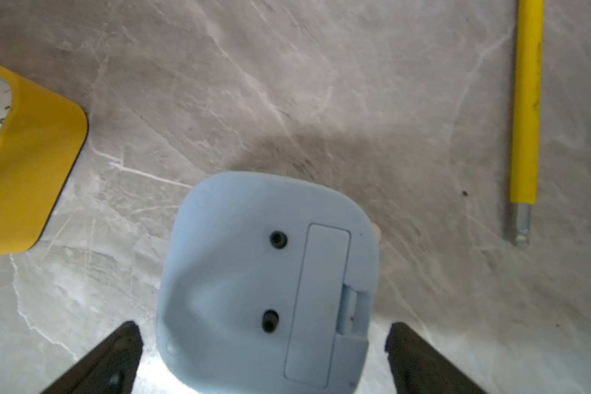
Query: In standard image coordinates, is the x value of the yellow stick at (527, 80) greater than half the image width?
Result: yes
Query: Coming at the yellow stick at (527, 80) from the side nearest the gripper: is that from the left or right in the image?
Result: left
